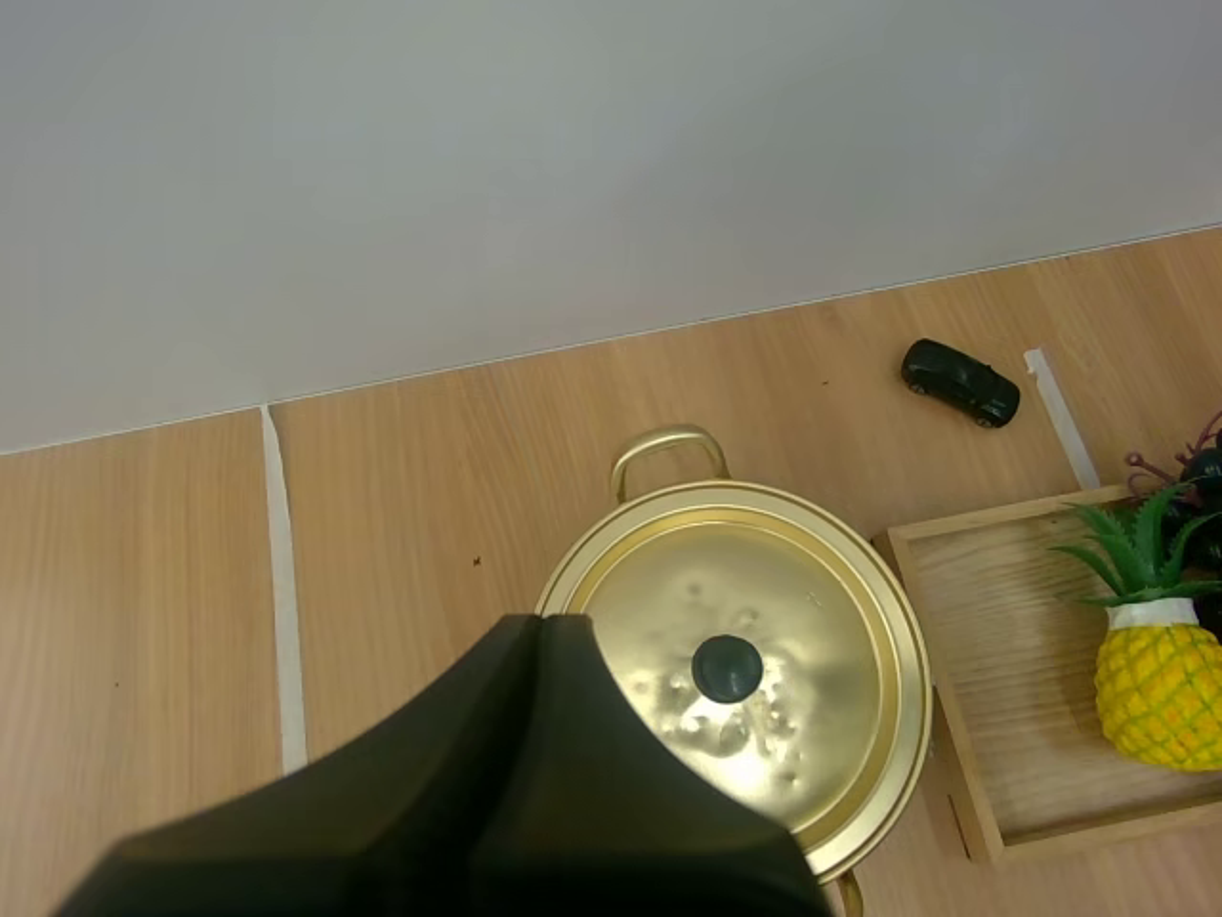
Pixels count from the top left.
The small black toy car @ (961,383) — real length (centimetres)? close to 6.9 cm
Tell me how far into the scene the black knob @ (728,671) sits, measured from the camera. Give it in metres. Approximately 0.292 m.
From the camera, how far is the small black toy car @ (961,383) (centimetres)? Approximately 41.3 cm.
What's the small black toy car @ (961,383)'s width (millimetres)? My estimate is 29 mm.
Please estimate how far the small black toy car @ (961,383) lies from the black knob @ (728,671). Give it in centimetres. I'd say 22.8 cm.
